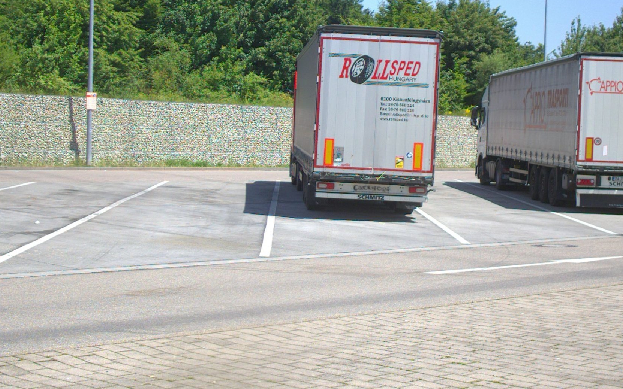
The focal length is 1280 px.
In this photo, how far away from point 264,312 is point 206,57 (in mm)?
45462

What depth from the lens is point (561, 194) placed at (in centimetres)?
3537

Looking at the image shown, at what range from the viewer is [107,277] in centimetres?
1555

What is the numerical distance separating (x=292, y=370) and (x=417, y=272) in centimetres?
849

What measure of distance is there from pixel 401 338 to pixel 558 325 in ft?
5.35

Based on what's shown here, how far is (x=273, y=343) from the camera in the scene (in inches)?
364

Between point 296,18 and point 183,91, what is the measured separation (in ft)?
27.9

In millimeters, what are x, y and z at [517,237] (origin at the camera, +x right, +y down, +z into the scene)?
(3864, 810, 24128)

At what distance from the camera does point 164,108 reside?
5112 centimetres

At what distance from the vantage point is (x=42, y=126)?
1847 inches

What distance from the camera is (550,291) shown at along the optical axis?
46.8 feet

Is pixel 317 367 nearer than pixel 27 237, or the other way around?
pixel 317 367

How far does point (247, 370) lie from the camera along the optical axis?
8241mm

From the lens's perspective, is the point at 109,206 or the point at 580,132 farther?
the point at 580,132

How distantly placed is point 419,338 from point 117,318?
9.93 feet

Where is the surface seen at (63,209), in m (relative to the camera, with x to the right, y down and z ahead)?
(-5.06, 0.30, 26.20)

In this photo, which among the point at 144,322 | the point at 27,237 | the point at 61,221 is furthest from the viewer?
the point at 61,221

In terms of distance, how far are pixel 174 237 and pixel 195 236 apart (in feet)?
1.52

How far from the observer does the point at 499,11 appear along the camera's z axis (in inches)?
2807

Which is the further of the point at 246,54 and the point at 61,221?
the point at 246,54

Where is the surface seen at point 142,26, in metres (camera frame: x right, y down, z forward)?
(-7.03, -6.96, 53.21)

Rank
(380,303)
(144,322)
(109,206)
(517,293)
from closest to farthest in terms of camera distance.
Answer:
(144,322)
(380,303)
(517,293)
(109,206)

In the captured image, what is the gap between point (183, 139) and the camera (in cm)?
5161
